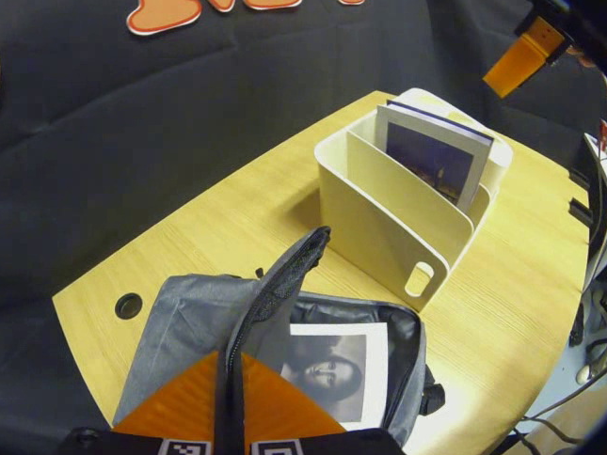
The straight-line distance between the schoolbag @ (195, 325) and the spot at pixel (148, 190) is 285 mm.
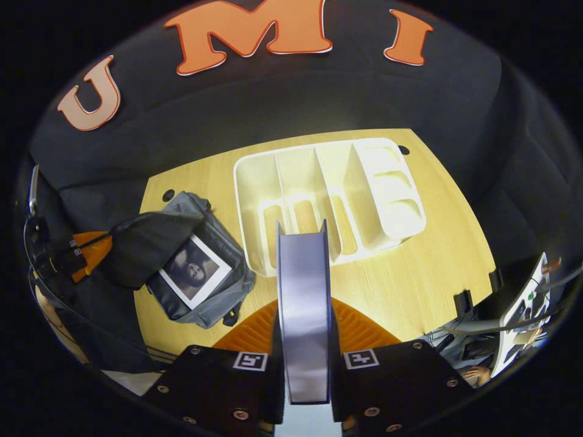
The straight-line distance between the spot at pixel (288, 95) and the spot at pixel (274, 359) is 572 mm.
